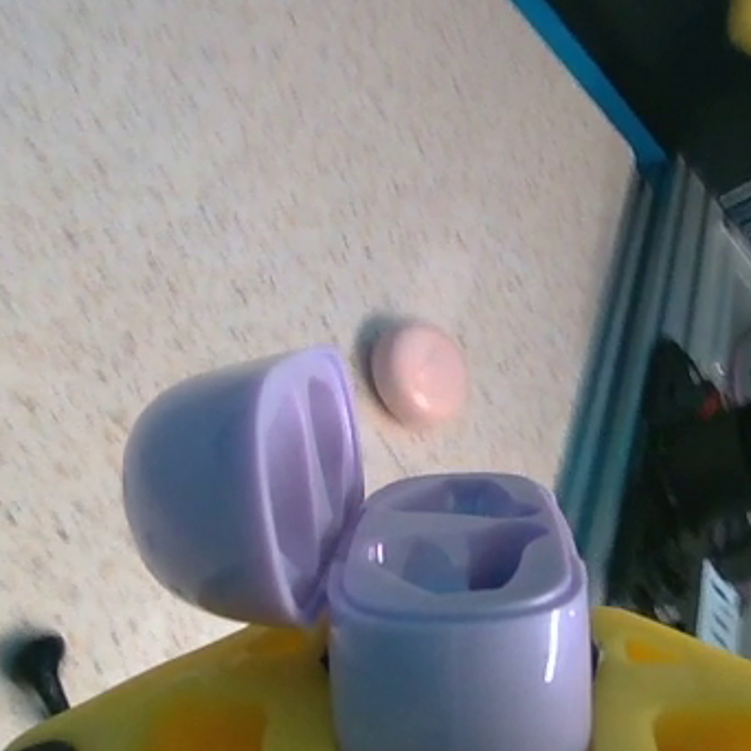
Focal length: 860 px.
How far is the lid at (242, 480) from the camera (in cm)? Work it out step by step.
Physical size ≈ 2.2 cm
Opposite edges: (230, 368), (258, 622)
Size in the image = √((258 − 230)² + (622 − 368)²) = 256 px
Depth = focal length × physical size / size in the image = 860 × 2.2 / 256 = 7.4 cm
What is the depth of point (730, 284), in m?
0.692
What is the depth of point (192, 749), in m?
0.071
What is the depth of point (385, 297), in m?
0.405
